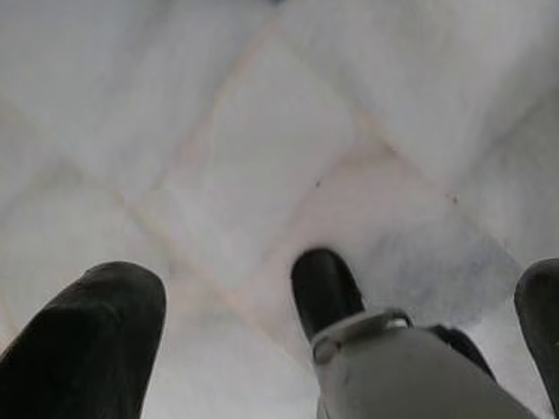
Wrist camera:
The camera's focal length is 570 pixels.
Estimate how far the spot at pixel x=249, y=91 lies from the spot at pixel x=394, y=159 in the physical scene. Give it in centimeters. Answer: 17.6 centimeters
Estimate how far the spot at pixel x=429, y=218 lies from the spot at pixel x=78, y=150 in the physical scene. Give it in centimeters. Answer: 39.7 centimeters
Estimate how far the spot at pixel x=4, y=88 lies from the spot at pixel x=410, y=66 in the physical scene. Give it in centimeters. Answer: 44.8 centimeters
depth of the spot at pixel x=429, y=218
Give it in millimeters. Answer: 626 millimeters
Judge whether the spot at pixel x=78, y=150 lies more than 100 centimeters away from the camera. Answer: no
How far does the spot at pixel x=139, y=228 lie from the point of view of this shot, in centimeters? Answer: 64.7 centimeters
